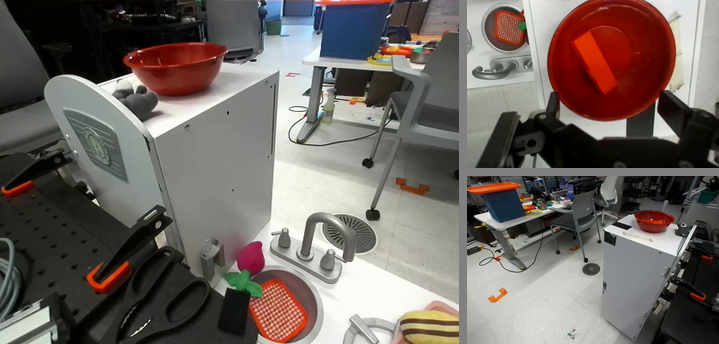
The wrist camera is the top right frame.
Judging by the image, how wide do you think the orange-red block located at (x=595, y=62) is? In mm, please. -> 29 millimetres.
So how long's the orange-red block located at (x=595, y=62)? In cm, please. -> 8.5 centimetres.
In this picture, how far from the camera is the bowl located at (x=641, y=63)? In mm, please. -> 252 millimetres.
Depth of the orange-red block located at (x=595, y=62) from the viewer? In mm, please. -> 242 millimetres.
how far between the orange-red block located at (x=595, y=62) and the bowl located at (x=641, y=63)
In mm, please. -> 65 millimetres.
